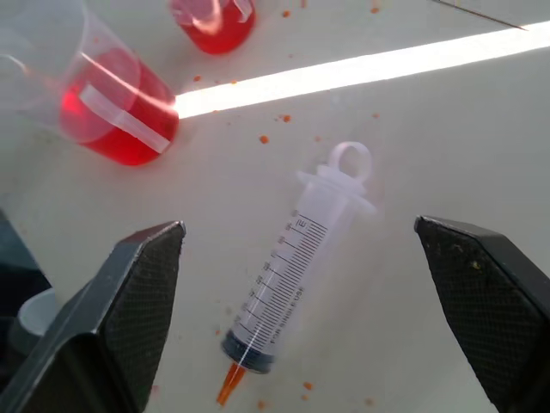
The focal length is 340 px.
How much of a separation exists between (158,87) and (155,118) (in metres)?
0.026

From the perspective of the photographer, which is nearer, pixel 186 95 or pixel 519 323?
pixel 519 323

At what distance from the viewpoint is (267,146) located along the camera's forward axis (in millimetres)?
248

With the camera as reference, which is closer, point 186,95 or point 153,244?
point 153,244

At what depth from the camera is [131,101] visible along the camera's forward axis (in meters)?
0.238

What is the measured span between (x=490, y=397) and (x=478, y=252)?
0.098ft

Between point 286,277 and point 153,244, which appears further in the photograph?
point 286,277

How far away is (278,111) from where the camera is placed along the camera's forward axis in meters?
0.255

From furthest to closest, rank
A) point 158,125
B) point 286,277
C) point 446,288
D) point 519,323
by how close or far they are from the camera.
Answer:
point 158,125 > point 286,277 > point 446,288 > point 519,323

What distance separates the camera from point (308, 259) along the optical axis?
0.188 metres

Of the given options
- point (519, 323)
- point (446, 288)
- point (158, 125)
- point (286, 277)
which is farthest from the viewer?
point (158, 125)

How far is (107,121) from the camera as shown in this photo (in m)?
0.234

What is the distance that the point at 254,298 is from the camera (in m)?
0.190

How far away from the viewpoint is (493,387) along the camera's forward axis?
6.9 cm

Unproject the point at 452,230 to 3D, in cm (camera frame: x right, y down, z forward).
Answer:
(4.5, 0.6, 8.4)

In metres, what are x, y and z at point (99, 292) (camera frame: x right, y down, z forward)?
(-0.032, 0.016, 0.062)

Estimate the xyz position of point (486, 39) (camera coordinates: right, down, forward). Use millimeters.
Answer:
(144, -112, 228)

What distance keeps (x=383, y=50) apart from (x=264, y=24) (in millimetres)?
103

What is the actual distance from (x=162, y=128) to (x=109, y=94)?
0.053 meters

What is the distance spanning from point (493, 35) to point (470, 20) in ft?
0.065

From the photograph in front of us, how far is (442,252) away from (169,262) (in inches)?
2.79

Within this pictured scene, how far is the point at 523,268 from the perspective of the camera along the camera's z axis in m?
0.066

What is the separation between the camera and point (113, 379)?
60 millimetres
